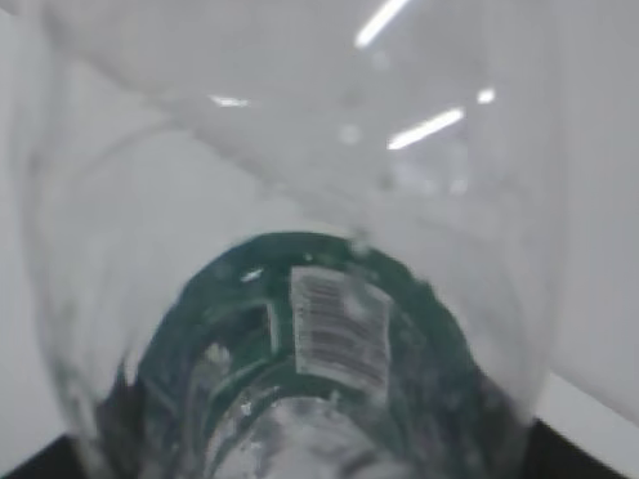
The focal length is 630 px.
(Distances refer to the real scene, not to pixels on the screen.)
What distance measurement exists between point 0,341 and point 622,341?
43.9 cm

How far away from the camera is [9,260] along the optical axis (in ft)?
1.01

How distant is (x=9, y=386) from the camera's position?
0.26 meters

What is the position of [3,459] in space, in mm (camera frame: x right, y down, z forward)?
(-117, 81, 236)

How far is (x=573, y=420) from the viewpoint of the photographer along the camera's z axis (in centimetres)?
44.6

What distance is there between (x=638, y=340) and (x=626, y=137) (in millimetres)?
163

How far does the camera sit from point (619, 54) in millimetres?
417

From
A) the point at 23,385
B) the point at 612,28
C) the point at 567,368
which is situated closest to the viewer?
the point at 23,385

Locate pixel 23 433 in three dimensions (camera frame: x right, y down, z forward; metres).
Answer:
(-0.114, 0.075, 0.247)

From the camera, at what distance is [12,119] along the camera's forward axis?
39.3 centimetres

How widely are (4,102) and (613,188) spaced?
41.9cm

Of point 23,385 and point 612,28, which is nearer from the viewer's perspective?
point 23,385

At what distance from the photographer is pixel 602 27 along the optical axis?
1.355 ft

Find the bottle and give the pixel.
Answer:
(291, 191)

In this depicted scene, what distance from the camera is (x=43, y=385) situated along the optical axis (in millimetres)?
267

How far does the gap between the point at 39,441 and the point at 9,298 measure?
75mm

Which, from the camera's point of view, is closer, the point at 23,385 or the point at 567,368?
the point at 23,385

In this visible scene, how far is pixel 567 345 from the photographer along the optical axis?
1.701ft
